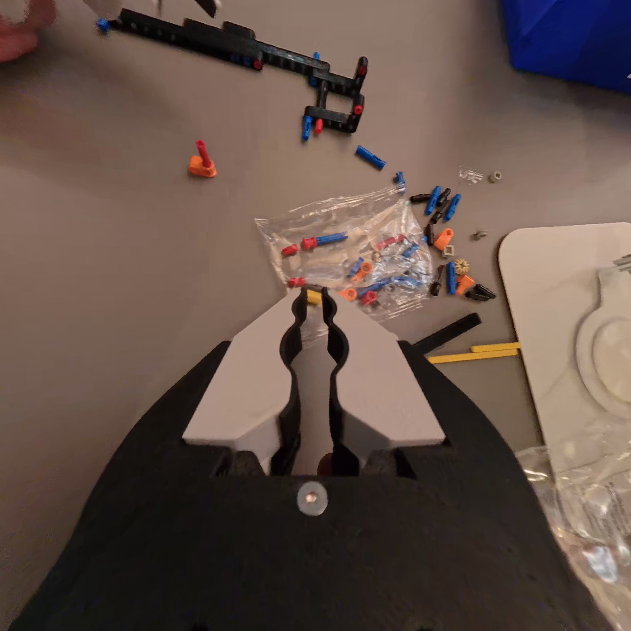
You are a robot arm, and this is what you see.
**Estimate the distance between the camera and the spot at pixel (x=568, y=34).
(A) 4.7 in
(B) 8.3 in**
B

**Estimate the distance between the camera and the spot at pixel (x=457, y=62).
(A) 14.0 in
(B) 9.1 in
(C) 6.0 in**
B

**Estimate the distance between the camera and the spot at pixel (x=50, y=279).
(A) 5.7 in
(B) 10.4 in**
A

